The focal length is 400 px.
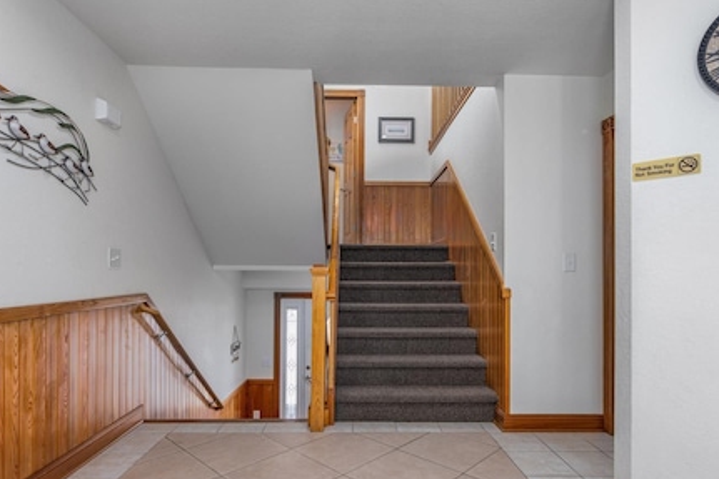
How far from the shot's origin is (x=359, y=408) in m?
2.52

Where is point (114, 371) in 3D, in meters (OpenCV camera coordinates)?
(-1.43, 0.78, 2.28)

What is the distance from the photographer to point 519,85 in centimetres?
258

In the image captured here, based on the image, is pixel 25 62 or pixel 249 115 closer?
pixel 25 62

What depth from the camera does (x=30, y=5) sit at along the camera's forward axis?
178 cm

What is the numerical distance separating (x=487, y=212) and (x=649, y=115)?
4.79 feet

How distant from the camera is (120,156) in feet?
8.00

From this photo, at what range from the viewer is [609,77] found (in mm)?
2542

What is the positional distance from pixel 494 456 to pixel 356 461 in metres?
0.75

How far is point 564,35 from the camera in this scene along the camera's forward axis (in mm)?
2133

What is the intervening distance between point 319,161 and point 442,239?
1.98 metres

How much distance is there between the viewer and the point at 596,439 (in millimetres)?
2275

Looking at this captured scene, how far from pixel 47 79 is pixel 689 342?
2869mm

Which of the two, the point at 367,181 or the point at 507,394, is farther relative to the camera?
the point at 367,181

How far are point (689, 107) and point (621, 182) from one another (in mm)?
321

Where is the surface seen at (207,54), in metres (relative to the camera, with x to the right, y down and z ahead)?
(-0.88, -1.06, 2.38)

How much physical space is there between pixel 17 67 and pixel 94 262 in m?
0.92

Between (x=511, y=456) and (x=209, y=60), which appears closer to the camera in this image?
(x=511, y=456)

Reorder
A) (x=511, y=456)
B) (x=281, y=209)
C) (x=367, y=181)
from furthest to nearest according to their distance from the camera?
(x=367, y=181)
(x=281, y=209)
(x=511, y=456)

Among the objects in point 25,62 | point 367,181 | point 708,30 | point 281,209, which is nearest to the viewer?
point 708,30

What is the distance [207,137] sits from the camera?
2.95 m

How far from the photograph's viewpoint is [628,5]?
1.62 metres

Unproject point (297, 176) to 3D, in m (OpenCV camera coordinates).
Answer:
(-0.50, -0.49, 3.25)
